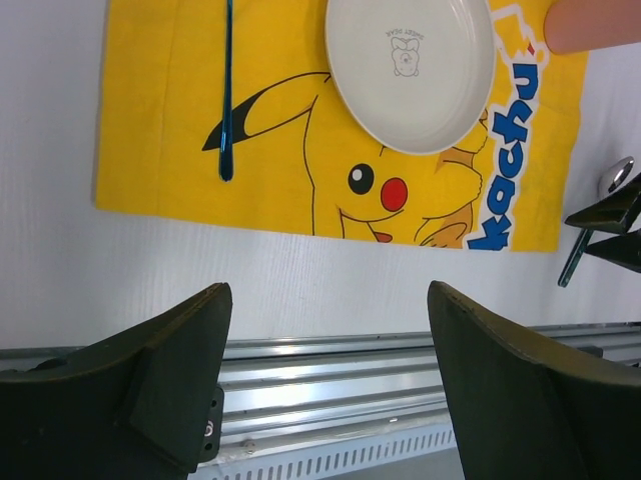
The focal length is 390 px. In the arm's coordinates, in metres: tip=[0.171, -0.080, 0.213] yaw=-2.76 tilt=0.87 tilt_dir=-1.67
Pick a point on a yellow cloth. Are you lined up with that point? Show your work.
Yellow cloth: pixel (488, 194)
Where the gripper would land if lowered straight down: (216, 237)
Error right in the image: about 0.318 m
Error up in the image: about 0.033 m
Image right, in the arm's axes = (cos(yaw), sin(yaw)) = (cos(-2.76), sin(-2.76)) = (-0.928, -0.372)
Image up, in the arm's axes = (-sin(yaw), cos(yaw)) = (0.372, -0.928)
Move = error right * image right + error up * image up = 0.318 * (-0.928, -0.372) + 0.033 * (0.372, -0.928) = (-0.283, -0.149) m
Target = tip + move = (0.171, -0.080) + (-0.283, -0.149) = (-0.112, -0.229) m
Distance to move = sqrt((-0.283)^2 + (-0.149)^2) = 0.320 m
Lined up (within 0.02 m)? 0.320 >= 0.02, so no
